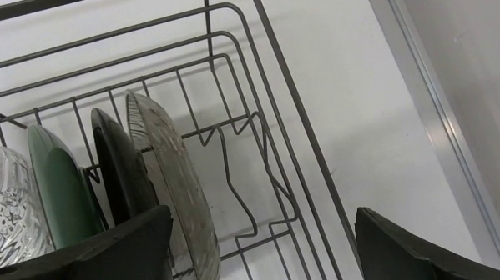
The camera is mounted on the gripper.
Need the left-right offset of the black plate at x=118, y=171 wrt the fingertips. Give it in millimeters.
Should be 73 millimeters left.

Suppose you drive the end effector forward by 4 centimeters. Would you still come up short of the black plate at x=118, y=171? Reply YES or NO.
NO

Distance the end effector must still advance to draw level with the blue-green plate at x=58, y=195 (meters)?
Looks like 0.012 meters.

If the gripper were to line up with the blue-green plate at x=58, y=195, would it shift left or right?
Left, I think.

